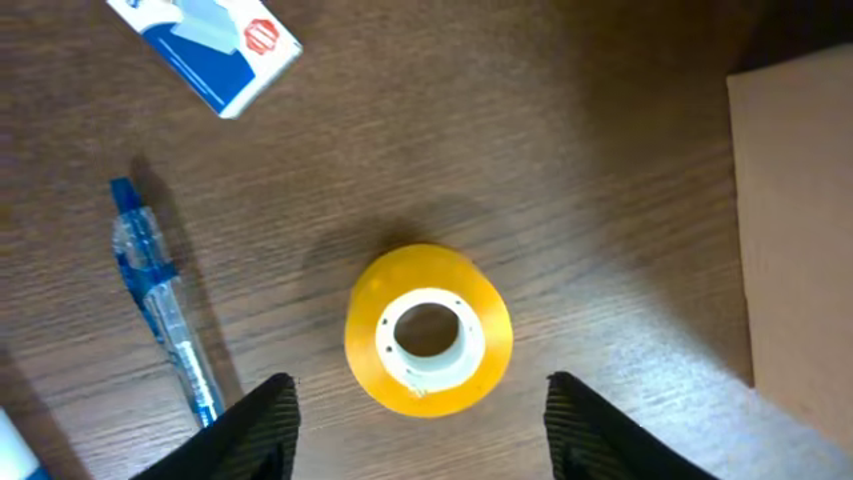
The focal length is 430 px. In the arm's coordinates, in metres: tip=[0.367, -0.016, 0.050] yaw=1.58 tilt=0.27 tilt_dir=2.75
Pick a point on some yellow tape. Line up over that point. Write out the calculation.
Yellow tape: pixel (427, 331)
Spot straight below the gripper: (409, 320)
Gap right in the picture ≈ 0.008 m
Gap up in the picture ≈ -0.012 m
Picture right, in the arm's axes = (cos(yaw), sin(yaw)) = (cos(1.58), sin(1.58)) = (-0.009, 1.000)
Picture up, in the arm's axes = (-sin(yaw), cos(yaw)) = (-1.000, -0.009)
Move = gap right * picture right + gap up * picture up = 0.008 * (-0.009, 1.000) + (-0.012) * (-1.000, -0.009) = (0.012, 0.008) m
New position = tip + move = (0.367, -0.016) + (0.012, 0.008) = (0.379, -0.008) m
Length of the move = sqrt(0.012^2 + 0.008^2) = 0.014 m
Lined up already (within 0.02 m)? 0.014 < 0.02, so yes
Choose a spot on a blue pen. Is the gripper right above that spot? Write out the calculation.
Blue pen: pixel (167, 320)
Spot straight below the gripper: (409, 320)
Gap right in the picture ≈ -0.076 m
Gap up in the picture ≈ -0.001 m
Picture right, in the arm's axes = (cos(yaw), sin(yaw)) = (cos(1.58), sin(1.58)) = (-0.009, 1.000)
Picture up, in the arm's axes = (-sin(yaw), cos(yaw)) = (-1.000, -0.009)
Move = gap right * picture right + gap up * picture up = -0.076 * (-0.009, 1.000) + (-0.001) * (-1.000, -0.009) = (0.002, -0.076) m
New position = tip + move = (0.367, -0.016) + (0.002, -0.076) = (0.369, -0.092) m
Length of the move = sqrt(0.002^2 + (-0.076)^2) = 0.076 m
Lined up (within 0.02 m)? 0.076 >= 0.02, so no
